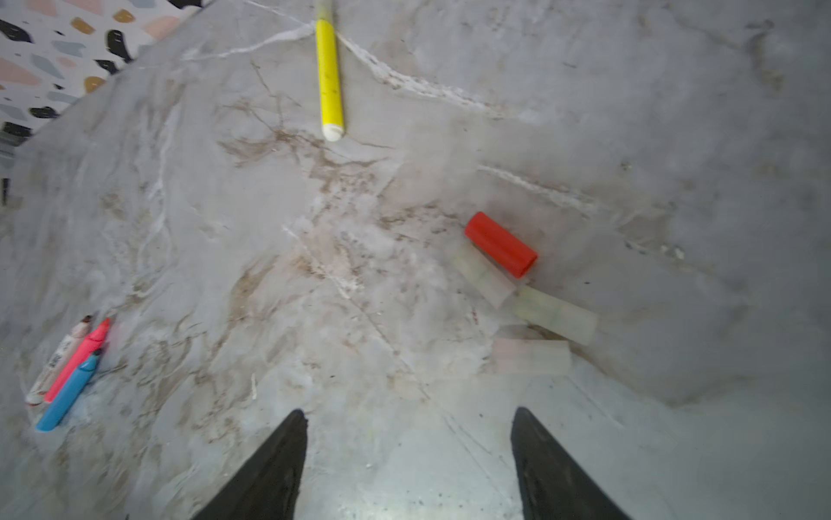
Prompt: Project the centers of the yellow plastic pen at column 327, row 49 and the blue pen at column 65, row 399 onto the image's horizontal axis. Which end of the resulting interval, right or left, comes from the yellow plastic pen at column 327, row 49?
Response: Right.

Prompt: Suppose you trimmed away the right half of the picture. Would most of the blue pen at column 65, row 399 remain?
Response: Yes.

